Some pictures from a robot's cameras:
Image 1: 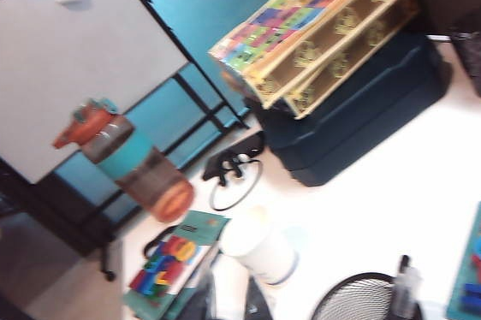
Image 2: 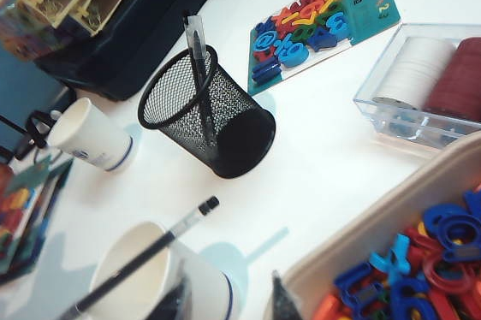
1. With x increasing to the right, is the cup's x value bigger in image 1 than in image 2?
yes
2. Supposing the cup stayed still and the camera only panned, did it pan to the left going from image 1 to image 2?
no
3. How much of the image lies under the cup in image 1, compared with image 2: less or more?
less
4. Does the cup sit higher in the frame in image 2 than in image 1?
yes
